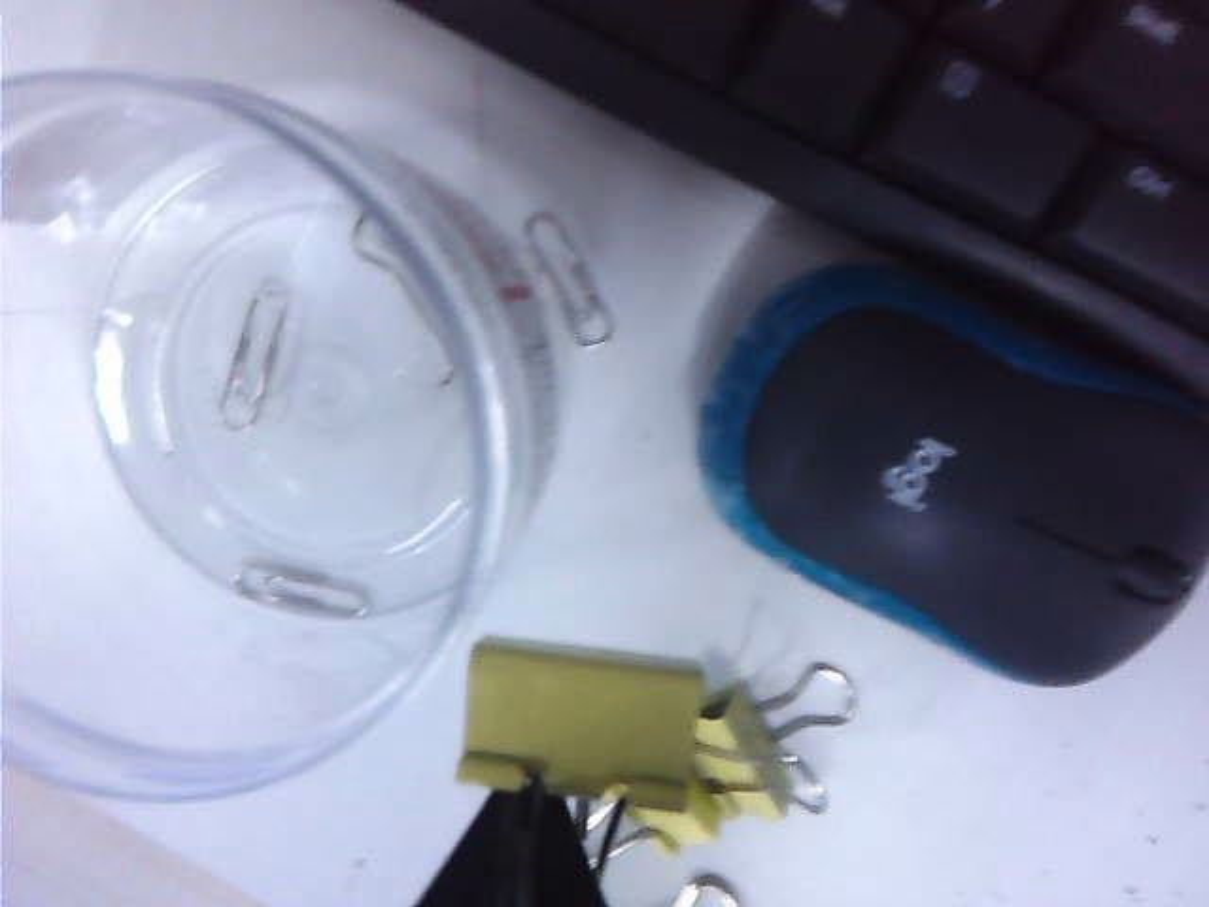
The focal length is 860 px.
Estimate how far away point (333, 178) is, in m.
0.167
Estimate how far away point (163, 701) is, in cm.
19.4
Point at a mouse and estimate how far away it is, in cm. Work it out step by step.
Location: (996, 486)
Edges: (895, 619), (1021, 325)
Apparent span = √((1021 - 895)² + (619 - 325)²) = 320 px
Actual span ≈ 5.3 cm
Depth = focal length × actual span / apparent span = 860 × 5.3 / 320 = 14.2 cm
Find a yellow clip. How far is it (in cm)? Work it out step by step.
Location: (590, 718)
Edges: (468, 709), (693, 737)
Apparent span = √((693 - 468)² + (737 - 709)²) = 227 px
Actual span ≈ 2.5 cm
Depth = focal length × actual span / apparent span = 860 × 2.5 / 227 = 9.5 cm
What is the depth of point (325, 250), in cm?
17.0
